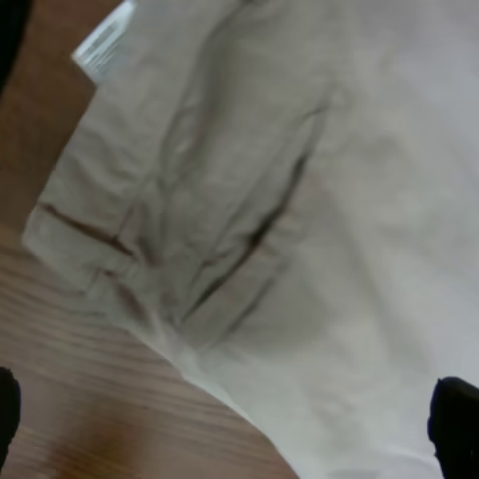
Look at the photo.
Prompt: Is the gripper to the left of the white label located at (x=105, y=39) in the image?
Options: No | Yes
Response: No

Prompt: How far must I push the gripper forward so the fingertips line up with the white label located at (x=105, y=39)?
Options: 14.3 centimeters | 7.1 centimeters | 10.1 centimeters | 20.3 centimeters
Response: 14.3 centimeters

